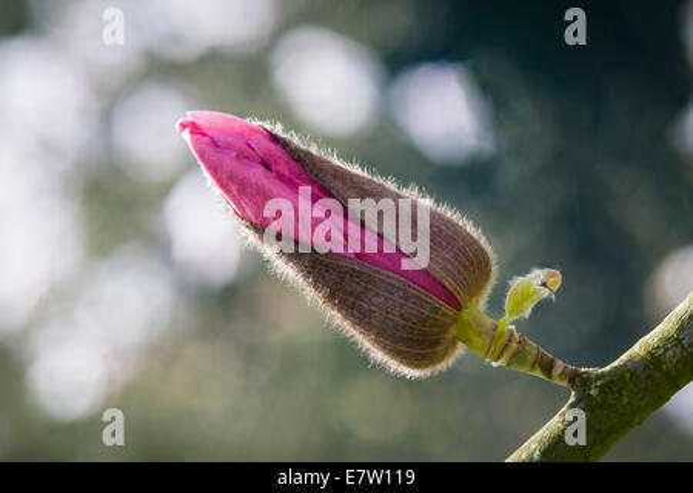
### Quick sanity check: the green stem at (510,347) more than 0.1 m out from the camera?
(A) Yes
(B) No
(A)

